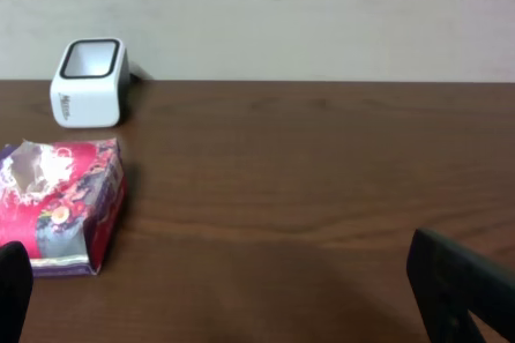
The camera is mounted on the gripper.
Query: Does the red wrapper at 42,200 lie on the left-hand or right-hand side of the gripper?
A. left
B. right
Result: A
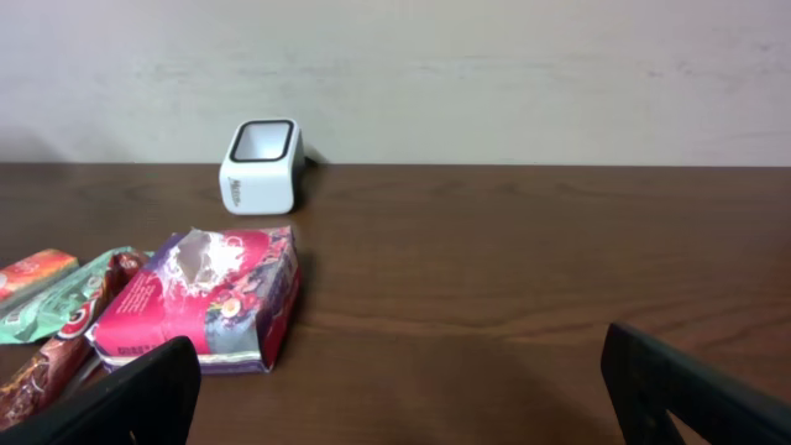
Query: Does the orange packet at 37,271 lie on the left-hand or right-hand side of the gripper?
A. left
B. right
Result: A
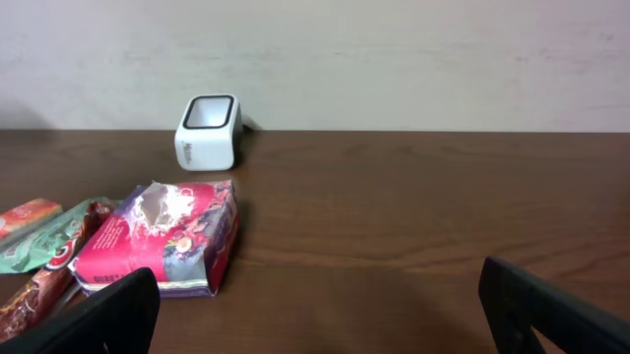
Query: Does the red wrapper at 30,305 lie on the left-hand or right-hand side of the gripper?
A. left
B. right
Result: A
